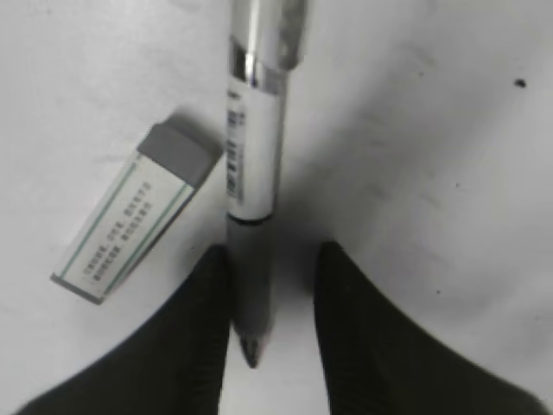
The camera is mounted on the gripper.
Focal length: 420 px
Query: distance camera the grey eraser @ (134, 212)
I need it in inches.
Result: 4.0
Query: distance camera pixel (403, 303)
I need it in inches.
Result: 4.9
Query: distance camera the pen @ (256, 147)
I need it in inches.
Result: 3.7
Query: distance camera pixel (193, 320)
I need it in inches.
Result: 3.2
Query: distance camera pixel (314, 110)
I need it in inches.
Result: 3.9
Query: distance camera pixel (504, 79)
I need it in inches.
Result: 3.7
